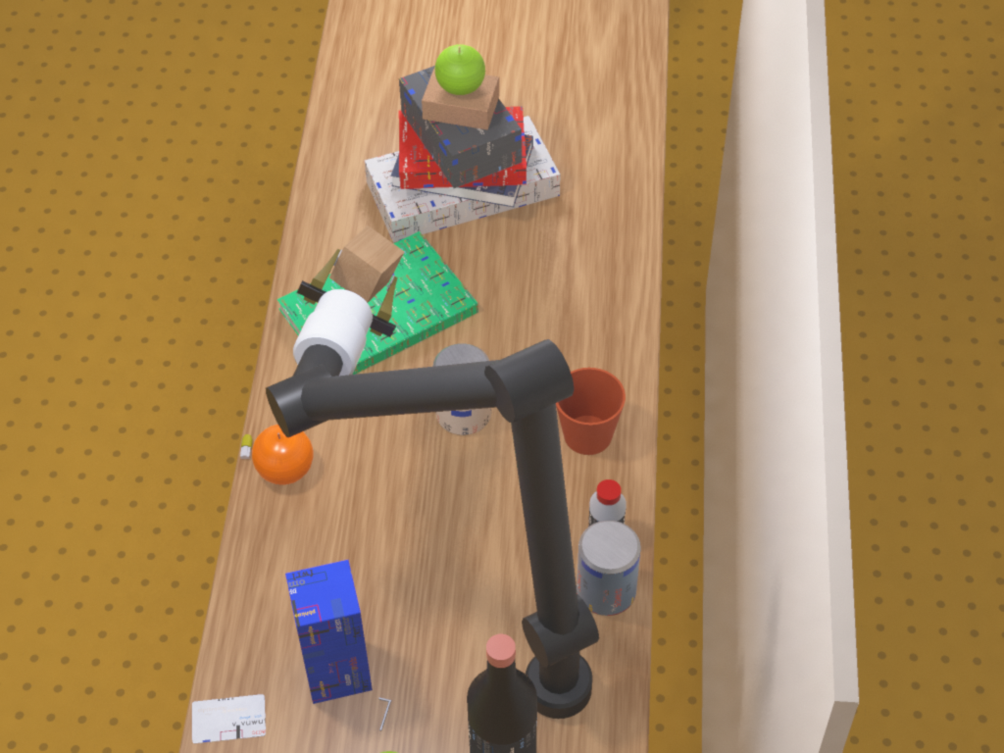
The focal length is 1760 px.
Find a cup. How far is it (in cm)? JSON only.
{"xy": [591, 410], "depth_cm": 233.6}
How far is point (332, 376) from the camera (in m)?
1.901
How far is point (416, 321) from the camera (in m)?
2.420
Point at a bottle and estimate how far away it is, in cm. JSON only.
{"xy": [502, 704], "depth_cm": 185.8}
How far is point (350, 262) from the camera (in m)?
2.094
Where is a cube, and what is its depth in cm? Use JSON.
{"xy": [367, 264], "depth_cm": 208.4}
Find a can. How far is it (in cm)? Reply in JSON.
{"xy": [608, 567], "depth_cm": 208.1}
